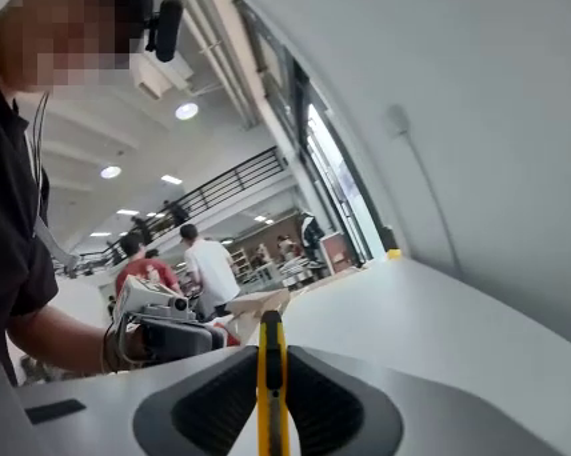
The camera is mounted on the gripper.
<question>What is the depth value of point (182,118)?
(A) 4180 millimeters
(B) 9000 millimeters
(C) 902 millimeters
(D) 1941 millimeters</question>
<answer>(A) 4180 millimeters</answer>
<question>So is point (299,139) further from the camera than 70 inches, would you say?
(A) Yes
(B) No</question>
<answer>(A) Yes</answer>
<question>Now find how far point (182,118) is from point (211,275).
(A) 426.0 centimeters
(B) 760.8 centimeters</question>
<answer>(A) 426.0 centimeters</answer>
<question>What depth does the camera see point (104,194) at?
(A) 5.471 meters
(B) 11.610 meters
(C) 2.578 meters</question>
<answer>(A) 5.471 meters</answer>
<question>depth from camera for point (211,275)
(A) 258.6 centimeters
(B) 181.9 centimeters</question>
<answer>(B) 181.9 centimeters</answer>
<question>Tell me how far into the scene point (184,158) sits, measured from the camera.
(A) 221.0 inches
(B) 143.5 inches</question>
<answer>(A) 221.0 inches</answer>
